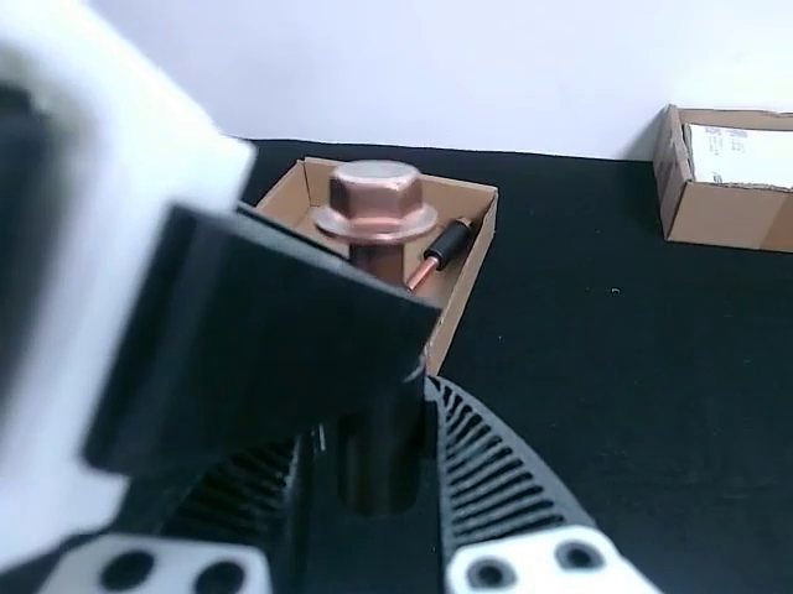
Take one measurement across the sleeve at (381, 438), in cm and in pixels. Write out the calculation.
Physical size ≈ 1.9 cm
Edges: (337, 438), (424, 438)
Apparent size = 424 - 337 = 87 px
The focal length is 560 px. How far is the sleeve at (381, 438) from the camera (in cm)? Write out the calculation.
Depth = focal length · physical size / apparent size = 560 · 1.9 / 87 = 12.2 cm
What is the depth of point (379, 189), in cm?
9.6
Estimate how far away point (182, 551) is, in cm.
7.5
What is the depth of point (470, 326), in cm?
36.1
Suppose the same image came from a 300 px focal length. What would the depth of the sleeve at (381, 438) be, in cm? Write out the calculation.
Depth = focal length · physical size / apparent size = 300 · 1.9 / 87 = 6.6 cm
